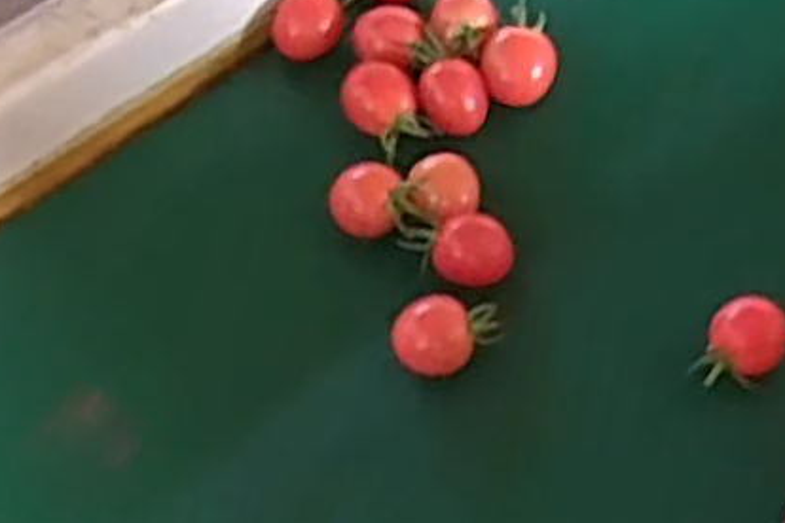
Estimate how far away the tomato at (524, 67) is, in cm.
53.4
